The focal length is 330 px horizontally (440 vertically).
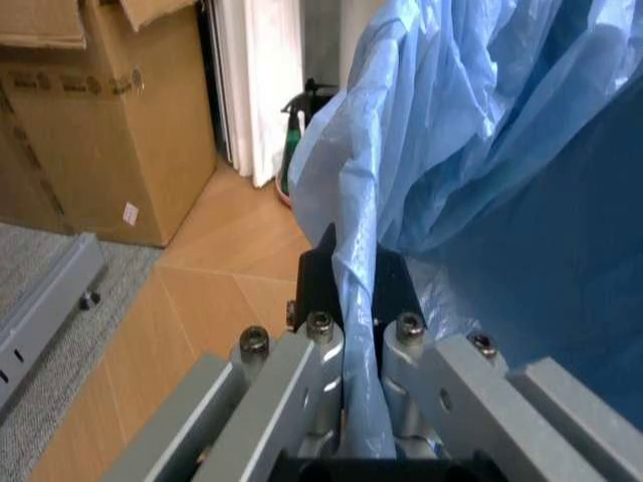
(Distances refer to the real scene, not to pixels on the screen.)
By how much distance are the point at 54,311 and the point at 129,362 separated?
0.156 m

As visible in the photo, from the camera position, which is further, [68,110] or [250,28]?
[250,28]

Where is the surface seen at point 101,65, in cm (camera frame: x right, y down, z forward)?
(-41.2, -24.9, 60.9)

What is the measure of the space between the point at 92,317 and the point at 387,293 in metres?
0.777

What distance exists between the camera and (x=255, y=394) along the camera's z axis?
0.072 m

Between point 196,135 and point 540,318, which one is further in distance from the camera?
point 196,135

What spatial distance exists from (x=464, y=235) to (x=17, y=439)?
2.359 ft

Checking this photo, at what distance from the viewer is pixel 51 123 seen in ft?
2.225

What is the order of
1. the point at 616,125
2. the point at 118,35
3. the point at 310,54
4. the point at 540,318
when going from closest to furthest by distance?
1. the point at 616,125
2. the point at 540,318
3. the point at 118,35
4. the point at 310,54

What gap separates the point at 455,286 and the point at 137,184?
0.723 meters

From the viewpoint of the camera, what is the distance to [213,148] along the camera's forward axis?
102.0 cm

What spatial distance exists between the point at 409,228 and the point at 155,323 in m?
0.638

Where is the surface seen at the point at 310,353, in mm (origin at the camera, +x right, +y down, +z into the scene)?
(-2, 22, 84)

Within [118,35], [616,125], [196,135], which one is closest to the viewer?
[616,125]

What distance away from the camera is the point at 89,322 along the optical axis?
2.238 feet

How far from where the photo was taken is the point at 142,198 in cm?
75.0

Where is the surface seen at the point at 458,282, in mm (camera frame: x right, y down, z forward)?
(103, 23, 241)

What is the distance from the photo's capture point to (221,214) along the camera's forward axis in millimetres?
916

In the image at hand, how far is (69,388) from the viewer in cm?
59.0

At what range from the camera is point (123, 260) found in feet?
2.614

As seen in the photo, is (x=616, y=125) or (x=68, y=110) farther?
(x=68, y=110)

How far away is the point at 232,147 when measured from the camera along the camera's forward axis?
1.015 metres

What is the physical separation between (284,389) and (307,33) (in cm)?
135.1
